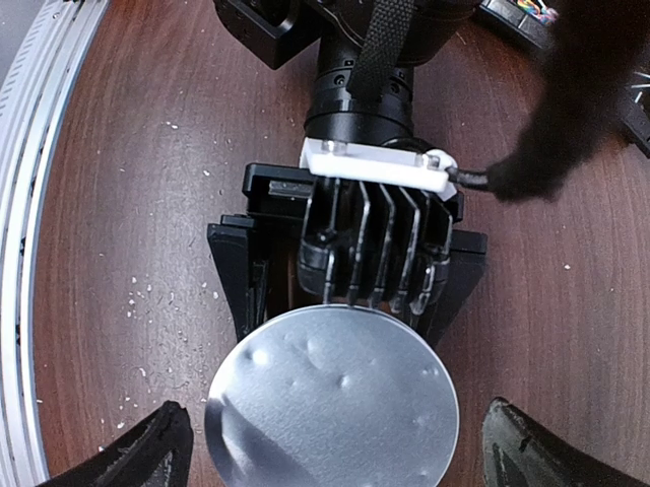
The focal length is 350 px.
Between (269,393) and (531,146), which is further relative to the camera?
(531,146)

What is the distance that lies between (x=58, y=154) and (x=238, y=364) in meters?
0.267

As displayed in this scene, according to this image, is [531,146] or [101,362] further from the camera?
[531,146]

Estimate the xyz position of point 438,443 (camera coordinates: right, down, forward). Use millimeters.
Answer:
(36, 67, 96)

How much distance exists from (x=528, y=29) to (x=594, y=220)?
0.546ft

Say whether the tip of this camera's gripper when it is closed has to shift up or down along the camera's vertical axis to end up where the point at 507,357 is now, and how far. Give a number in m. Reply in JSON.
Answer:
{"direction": "down", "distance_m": 0.023}

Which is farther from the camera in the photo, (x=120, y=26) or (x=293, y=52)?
(x=120, y=26)

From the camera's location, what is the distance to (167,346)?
19.9 centimetres

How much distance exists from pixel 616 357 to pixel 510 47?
0.285m

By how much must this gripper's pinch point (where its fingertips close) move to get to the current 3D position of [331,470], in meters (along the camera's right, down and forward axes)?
(-0.001, 0.019, 0.002)

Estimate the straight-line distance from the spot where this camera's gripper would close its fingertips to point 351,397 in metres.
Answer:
0.012

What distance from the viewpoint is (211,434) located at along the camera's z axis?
0.095 m

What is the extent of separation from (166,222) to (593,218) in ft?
1.058

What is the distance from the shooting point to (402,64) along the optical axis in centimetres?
13.9

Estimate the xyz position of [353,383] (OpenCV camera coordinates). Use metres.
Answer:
(0.008, 0.044, 0.102)

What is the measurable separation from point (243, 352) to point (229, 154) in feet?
0.527

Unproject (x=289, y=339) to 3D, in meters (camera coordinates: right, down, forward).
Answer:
(-0.013, 0.031, 0.104)

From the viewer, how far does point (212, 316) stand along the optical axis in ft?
0.669

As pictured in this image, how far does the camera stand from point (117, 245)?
0.696 feet

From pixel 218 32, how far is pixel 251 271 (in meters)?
0.226

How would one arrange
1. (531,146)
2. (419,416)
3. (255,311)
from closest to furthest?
(419,416)
(255,311)
(531,146)

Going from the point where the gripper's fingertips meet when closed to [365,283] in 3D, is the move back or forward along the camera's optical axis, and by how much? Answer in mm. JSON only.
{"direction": "back", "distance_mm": 20}

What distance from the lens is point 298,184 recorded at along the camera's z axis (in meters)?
0.152

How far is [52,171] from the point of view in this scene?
0.735 feet

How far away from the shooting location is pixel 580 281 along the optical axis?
0.210m

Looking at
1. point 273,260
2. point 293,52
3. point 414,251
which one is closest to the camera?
point 414,251

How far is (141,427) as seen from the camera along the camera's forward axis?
7.2 cm
